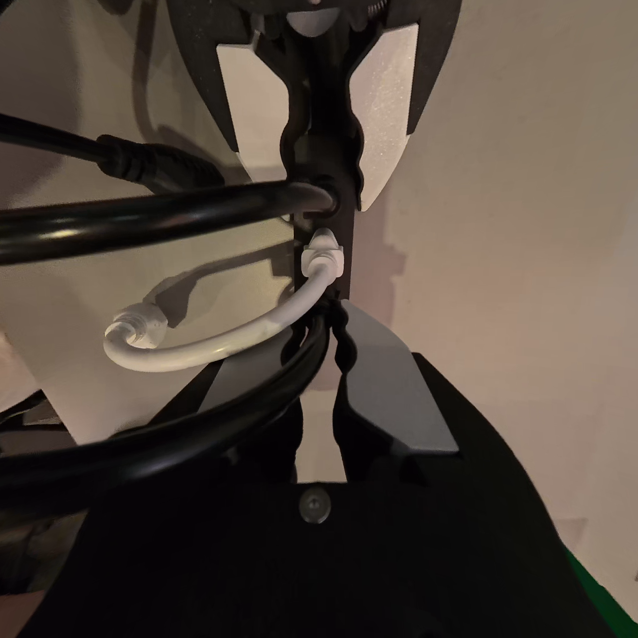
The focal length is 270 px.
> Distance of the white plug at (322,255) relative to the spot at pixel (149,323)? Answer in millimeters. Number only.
126
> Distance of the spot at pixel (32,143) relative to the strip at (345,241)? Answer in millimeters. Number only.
142
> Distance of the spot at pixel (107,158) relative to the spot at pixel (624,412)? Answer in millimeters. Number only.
433
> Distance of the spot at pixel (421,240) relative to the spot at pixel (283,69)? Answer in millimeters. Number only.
132
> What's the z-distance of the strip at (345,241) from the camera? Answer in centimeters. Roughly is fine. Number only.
17
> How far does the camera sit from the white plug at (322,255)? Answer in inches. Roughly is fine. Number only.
5
